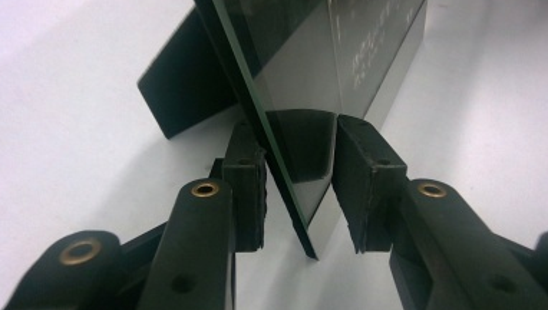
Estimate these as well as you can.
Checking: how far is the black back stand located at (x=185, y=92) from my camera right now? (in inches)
Approximately 6.1 inches
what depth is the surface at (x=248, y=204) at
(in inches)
Approximately 3.1 inches
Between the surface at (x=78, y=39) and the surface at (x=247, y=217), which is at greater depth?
The surface at (x=78, y=39)
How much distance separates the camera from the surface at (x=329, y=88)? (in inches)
Approximately 3.9 inches
